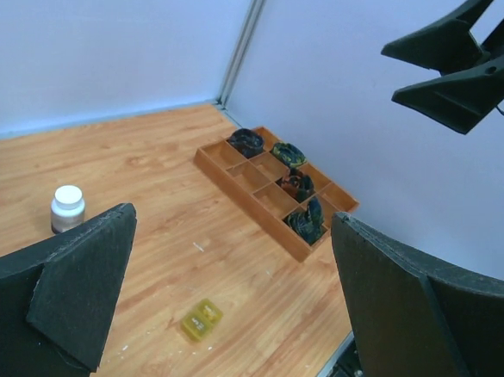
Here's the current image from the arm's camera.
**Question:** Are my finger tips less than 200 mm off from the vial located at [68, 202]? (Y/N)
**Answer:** N.

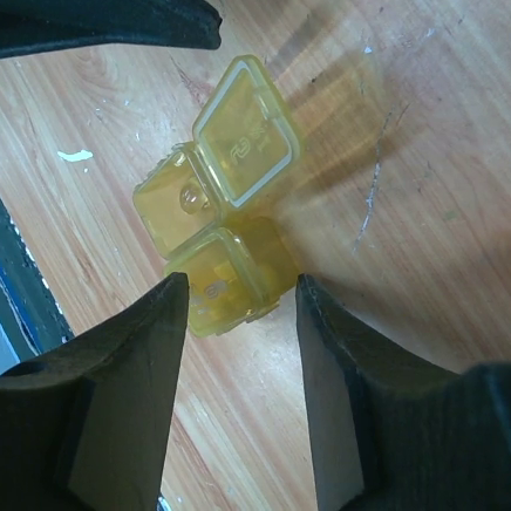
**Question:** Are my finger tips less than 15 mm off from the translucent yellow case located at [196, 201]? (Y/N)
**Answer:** N.

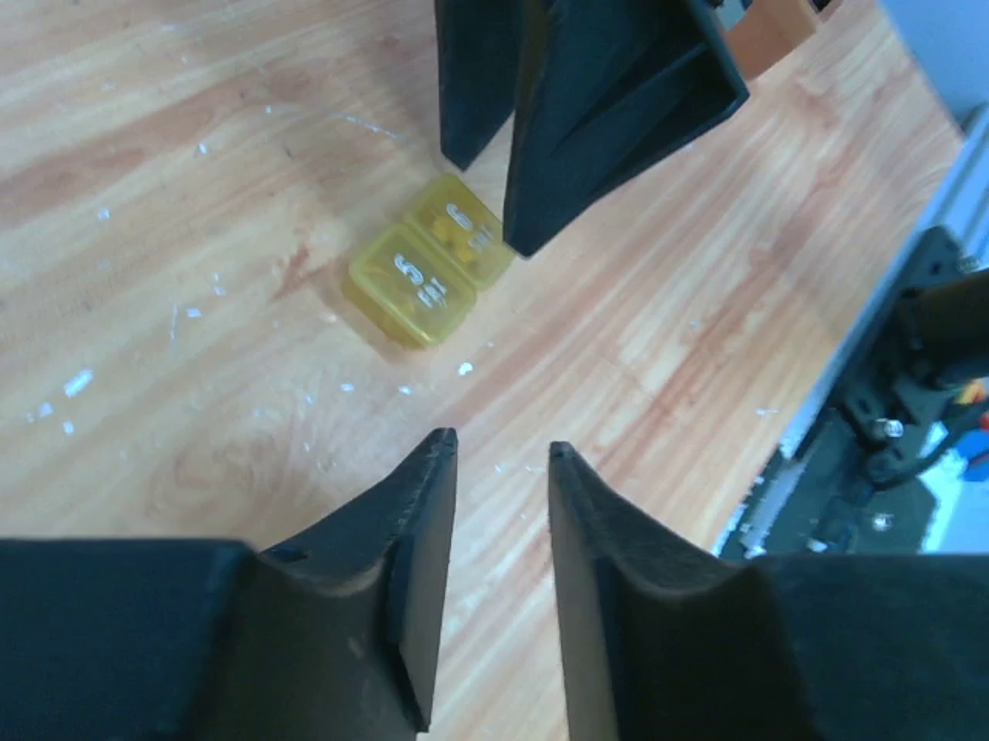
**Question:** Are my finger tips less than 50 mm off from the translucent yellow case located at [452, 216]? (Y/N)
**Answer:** N.

